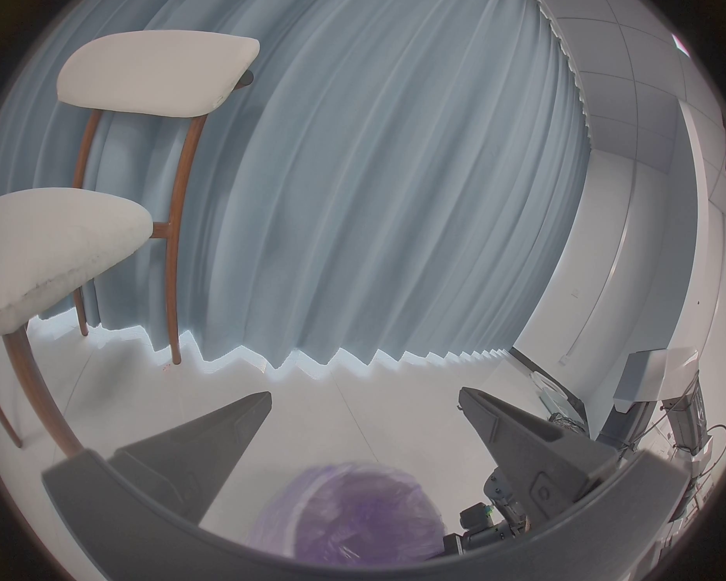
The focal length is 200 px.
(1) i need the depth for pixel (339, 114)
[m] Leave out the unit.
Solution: 0.392
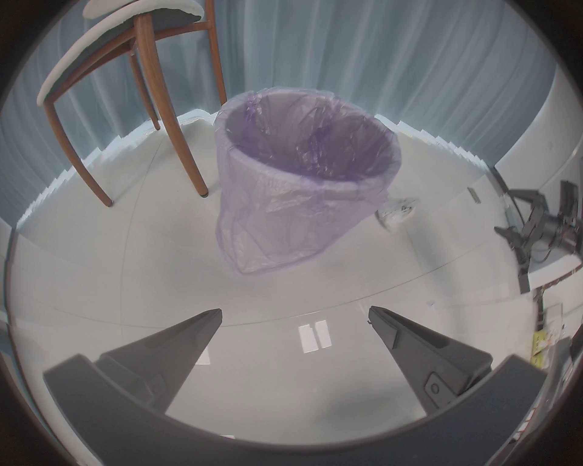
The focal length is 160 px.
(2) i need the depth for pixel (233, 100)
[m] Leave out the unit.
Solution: 0.166
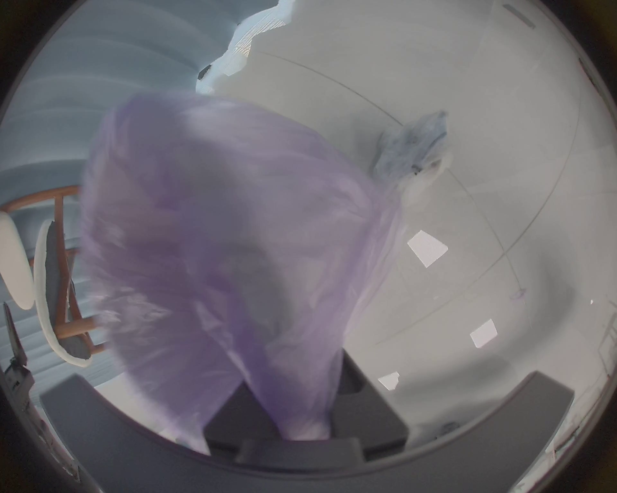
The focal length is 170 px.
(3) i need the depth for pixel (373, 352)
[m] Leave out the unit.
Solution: 0.266
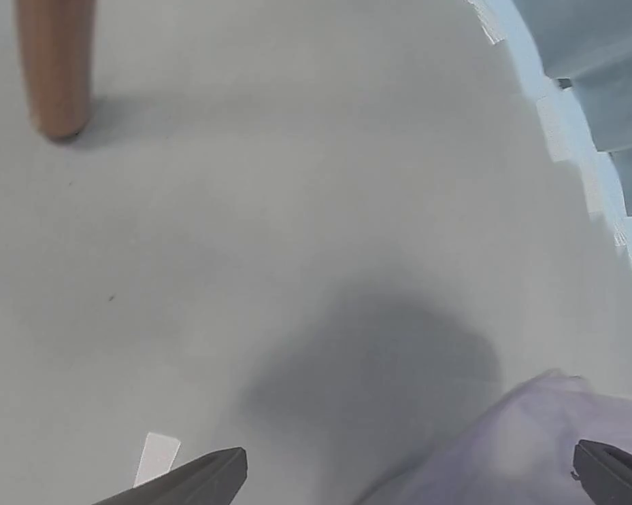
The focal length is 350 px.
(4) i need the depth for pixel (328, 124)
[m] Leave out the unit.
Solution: 0.227
